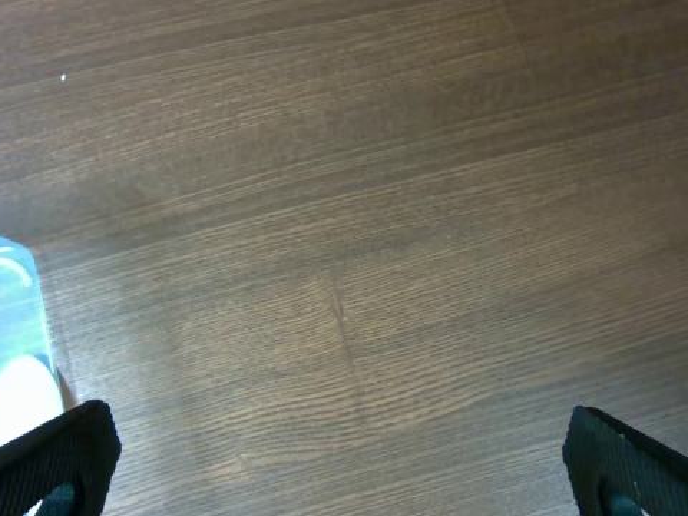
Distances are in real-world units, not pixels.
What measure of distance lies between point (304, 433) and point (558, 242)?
0.626 feet

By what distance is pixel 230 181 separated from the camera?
29.3cm

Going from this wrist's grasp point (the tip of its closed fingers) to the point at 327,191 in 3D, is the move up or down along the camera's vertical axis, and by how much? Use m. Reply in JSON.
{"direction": "up", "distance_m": 0.076}

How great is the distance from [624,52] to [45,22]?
395 mm

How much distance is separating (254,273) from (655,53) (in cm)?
30.5

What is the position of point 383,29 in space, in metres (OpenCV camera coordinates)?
(0.027, -0.155, 0.314)

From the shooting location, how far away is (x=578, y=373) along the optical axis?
0.27 m

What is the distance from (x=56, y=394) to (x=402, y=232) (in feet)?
0.73

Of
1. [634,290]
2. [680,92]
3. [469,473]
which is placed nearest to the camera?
[469,473]

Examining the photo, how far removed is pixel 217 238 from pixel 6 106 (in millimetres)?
170

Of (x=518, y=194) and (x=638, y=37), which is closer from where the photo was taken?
(x=518, y=194)

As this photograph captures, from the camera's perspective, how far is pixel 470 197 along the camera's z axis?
0.29 metres

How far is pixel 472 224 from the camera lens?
28.9 centimetres

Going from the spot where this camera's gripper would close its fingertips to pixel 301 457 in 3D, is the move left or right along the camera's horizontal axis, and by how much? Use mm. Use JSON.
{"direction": "left", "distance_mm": 23}

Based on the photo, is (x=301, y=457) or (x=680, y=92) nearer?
(x=301, y=457)

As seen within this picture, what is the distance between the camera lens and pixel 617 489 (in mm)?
79

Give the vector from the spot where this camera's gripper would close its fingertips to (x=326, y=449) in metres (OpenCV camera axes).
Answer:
(-0.009, 0.074, 0.169)

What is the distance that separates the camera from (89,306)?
0.28m

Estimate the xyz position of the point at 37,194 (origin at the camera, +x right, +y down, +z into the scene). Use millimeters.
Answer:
(-194, -40, 290)

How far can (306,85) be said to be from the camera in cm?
30.6

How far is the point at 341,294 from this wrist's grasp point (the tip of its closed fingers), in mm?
186

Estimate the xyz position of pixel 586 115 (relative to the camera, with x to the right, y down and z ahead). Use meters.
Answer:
(0.159, -0.093, 0.303)

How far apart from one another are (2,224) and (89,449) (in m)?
0.27

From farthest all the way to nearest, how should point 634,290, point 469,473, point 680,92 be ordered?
point 680,92
point 634,290
point 469,473

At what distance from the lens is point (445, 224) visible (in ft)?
0.95

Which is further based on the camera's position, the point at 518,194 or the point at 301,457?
the point at 518,194

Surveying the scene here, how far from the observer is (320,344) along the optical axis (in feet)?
0.90
